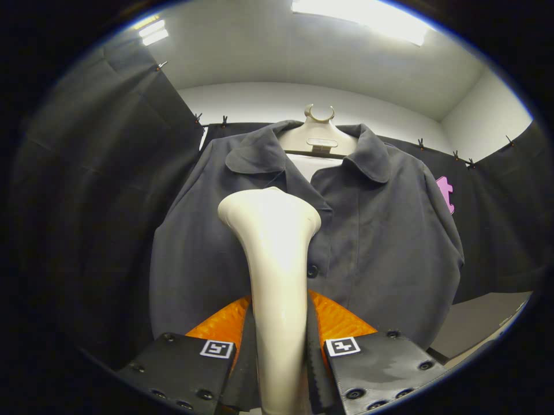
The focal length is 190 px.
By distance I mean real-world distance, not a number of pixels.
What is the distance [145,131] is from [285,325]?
93.2 centimetres

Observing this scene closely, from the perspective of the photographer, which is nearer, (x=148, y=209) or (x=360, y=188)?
(x=360, y=188)

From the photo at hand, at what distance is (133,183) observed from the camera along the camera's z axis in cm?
60.5

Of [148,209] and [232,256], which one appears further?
[148,209]

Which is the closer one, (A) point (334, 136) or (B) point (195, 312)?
(B) point (195, 312)

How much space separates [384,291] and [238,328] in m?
0.191

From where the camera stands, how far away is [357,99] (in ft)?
6.219

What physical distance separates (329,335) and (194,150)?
4.244 feet

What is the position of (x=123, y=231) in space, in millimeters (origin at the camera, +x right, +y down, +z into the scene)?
(-596, 97, 546)

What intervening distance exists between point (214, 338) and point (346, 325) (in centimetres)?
7.2

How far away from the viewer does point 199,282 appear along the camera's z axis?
0.645 feet

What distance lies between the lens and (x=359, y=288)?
0.191m

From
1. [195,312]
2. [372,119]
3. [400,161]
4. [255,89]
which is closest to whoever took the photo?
[195,312]

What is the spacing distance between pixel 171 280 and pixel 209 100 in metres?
2.658

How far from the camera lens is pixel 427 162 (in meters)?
0.971

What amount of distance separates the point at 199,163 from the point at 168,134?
0.792 m

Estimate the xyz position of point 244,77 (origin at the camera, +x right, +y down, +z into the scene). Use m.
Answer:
(-0.467, -2.077, 1.990)

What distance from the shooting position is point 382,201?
233 mm

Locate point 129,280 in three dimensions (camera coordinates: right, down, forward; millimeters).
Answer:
(-618, 339, 546)

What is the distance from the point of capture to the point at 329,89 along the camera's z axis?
1966 millimetres

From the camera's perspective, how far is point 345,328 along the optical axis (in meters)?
0.078

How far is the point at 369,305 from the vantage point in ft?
0.591

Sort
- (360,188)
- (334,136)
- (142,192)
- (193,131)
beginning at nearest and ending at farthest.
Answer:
(360,188), (334,136), (142,192), (193,131)
